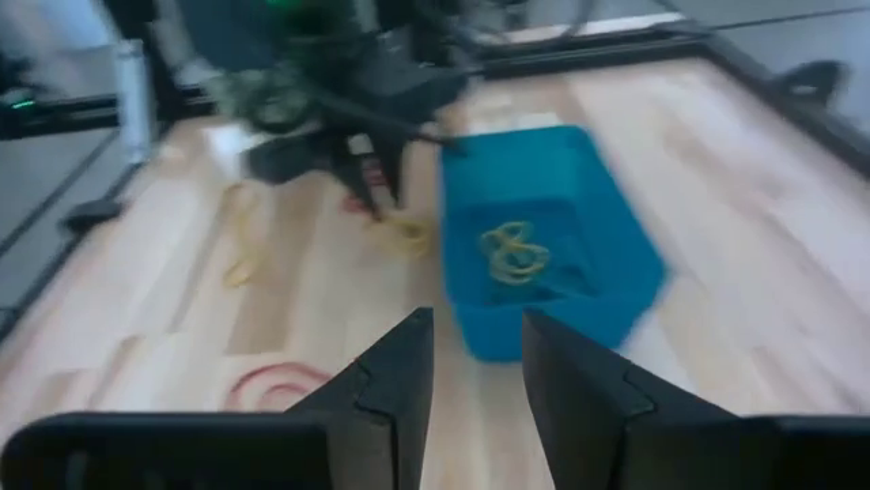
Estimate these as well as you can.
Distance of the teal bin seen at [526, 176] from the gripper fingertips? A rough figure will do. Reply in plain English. I'd put it at 307 mm.
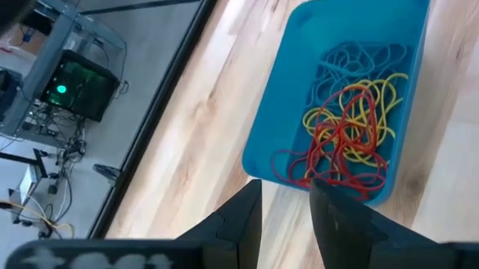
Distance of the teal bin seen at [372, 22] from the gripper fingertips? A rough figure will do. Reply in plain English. I'd put it at 227 mm.
